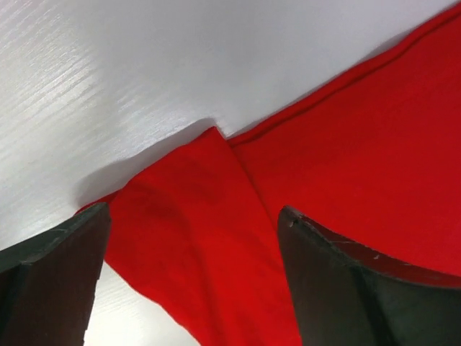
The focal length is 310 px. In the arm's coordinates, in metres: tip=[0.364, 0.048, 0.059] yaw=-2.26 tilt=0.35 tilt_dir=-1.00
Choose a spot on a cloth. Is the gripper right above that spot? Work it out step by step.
Cloth: at (370, 155)
Spot straight below the gripper: (182, 170)
Gap right in the image ~ 0.116 m
Gap up in the image ~ 0.006 m
Image right, in the arm's axes = (cos(yaw), sin(yaw)) = (cos(-2.26), sin(-2.26)) = (-0.636, -0.772)
Image up, in the arm's axes = (-sin(yaw), cos(yaw)) = (0.772, -0.636)
Move = gap right * image right + gap up * image up = 0.116 * (-0.636, -0.772) + 0.006 * (0.772, -0.636) = (-0.069, -0.093) m
New position = tip + move = (0.364, 0.048) + (-0.069, -0.093) = (0.295, -0.045) m
Distance to move = sqrt((-0.069)**2 + (-0.093)**2) = 0.116 m
Lined up (within 0.02 m)? 0.116 >= 0.02, so no
